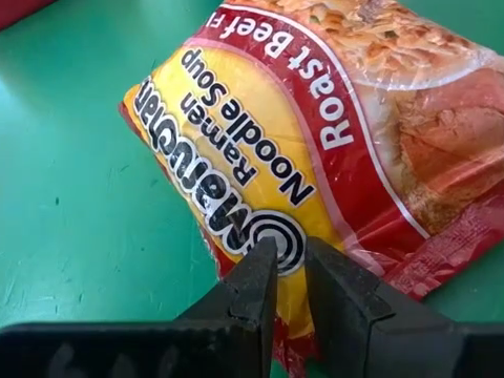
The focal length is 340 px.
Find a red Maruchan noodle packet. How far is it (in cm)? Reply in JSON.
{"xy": [342, 127], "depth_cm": 9.6}
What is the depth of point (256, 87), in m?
0.104
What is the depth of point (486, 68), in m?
0.096
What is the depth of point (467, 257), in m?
0.095
